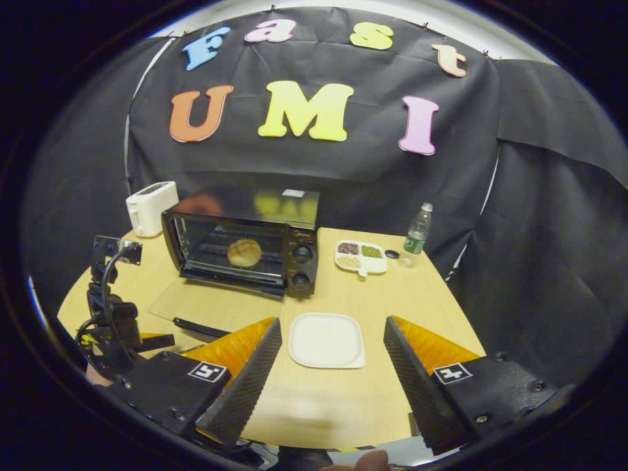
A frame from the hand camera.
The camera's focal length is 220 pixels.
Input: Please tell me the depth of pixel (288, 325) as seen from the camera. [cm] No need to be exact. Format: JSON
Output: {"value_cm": 38}
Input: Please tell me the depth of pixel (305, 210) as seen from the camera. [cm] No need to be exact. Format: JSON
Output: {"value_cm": 43}
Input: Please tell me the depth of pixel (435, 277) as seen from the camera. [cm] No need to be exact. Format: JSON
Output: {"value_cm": 53}
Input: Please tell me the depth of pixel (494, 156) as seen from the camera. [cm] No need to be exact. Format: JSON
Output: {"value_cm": 68}
